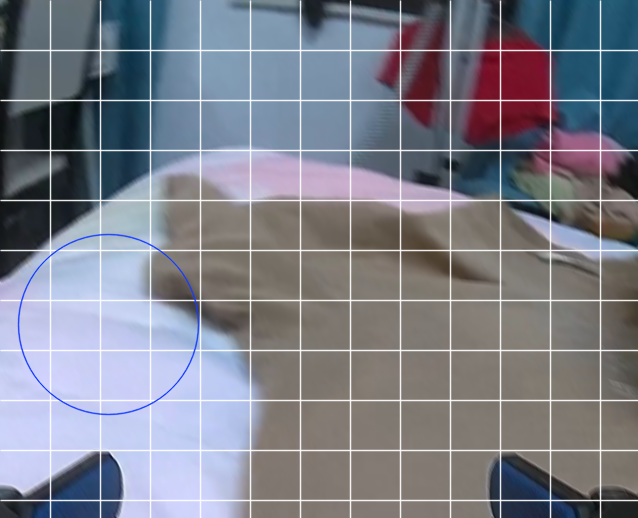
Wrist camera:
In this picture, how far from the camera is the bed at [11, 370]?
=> Approximately 26 cm.
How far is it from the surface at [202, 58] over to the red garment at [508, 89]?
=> Looks like 97 cm.
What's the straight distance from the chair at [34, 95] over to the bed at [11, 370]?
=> That's roughly 107 cm.
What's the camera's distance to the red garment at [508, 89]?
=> Looks like 123 cm.
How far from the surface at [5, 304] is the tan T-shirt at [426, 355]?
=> Around 26 cm, point to point.
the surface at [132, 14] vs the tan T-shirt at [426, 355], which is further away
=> It's the surface at [132, 14].
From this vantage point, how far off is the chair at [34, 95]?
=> It's 113 cm away.
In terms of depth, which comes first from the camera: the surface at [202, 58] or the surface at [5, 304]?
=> Looks like the surface at [5, 304].
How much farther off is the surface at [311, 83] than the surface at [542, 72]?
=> Depth difference is 48 cm.
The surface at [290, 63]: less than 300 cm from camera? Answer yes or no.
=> Yes.
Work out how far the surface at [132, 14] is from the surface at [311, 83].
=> Estimated: 61 cm.
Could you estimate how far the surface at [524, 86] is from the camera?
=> About 123 cm.
